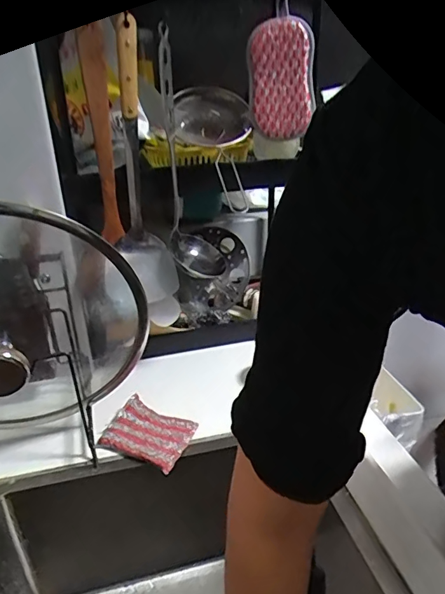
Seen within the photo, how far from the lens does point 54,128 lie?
2.013 ft

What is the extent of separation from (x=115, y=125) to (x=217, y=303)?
340 mm

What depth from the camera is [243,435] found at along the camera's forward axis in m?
0.339

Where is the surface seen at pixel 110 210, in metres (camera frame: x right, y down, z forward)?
(-0.152, -0.118, 0.638)

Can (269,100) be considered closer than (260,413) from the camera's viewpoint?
No

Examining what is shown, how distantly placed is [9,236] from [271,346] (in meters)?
0.385

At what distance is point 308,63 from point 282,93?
0.163ft

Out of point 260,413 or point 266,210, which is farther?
point 266,210

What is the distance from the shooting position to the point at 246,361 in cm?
77.9

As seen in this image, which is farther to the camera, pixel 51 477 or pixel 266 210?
pixel 266 210

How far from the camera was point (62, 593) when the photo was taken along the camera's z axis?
613 millimetres

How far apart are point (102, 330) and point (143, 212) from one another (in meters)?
0.194

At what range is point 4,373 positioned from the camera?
1.492ft

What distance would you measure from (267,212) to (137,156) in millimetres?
335

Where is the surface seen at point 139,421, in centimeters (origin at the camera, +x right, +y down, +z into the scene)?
(-11.0, 16.5, 62.1)

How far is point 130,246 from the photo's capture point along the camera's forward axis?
2.148 feet

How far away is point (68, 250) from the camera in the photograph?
0.609 m

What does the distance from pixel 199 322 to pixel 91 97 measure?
374mm

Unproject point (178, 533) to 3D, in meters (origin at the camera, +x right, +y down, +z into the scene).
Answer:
(-0.060, 0.327, 0.648)

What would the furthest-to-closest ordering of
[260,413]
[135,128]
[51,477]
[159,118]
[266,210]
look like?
[266,210] → [159,118] → [135,128] → [51,477] → [260,413]

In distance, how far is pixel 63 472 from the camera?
0.565 meters

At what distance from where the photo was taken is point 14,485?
550mm

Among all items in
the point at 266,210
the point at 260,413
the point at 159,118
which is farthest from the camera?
the point at 266,210
